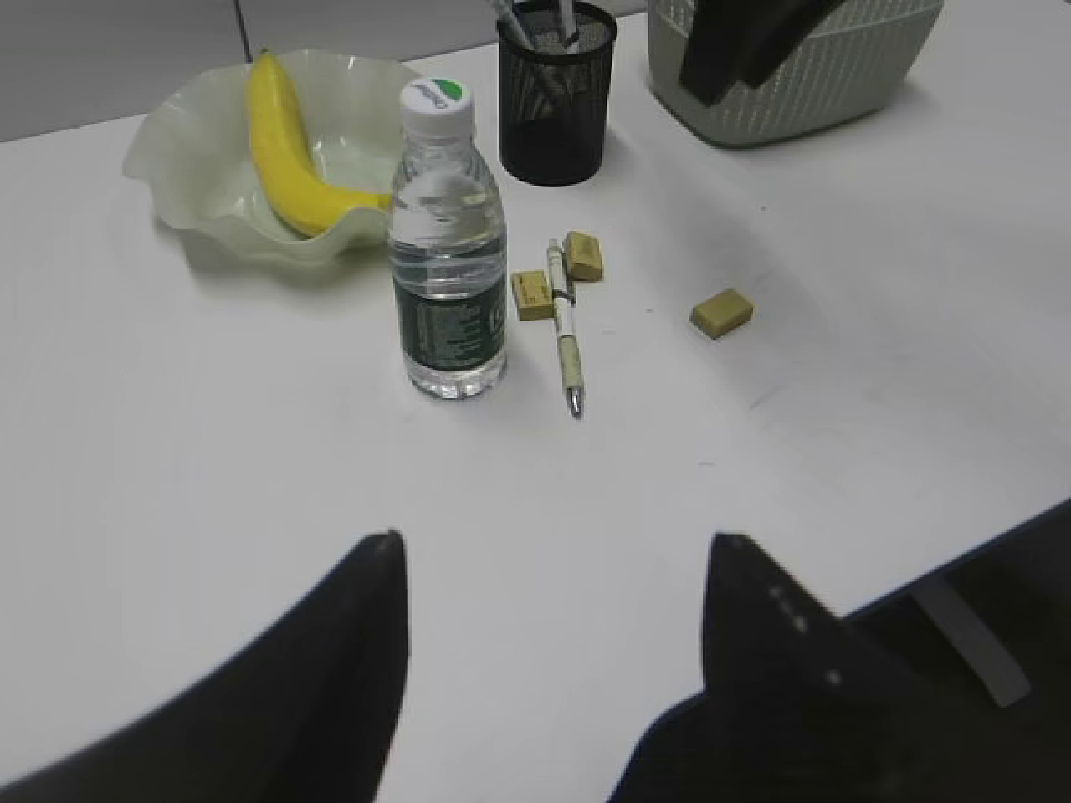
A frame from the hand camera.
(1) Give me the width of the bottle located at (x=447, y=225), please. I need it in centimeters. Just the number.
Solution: 5.5
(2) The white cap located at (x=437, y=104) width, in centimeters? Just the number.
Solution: 3.0
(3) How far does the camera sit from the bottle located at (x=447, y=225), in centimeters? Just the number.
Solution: 36.9
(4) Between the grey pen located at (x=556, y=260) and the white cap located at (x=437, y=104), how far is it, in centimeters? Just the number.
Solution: 19.7
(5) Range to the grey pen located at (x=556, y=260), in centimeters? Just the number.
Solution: 52.7
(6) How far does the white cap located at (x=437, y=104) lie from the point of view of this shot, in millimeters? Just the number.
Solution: 342
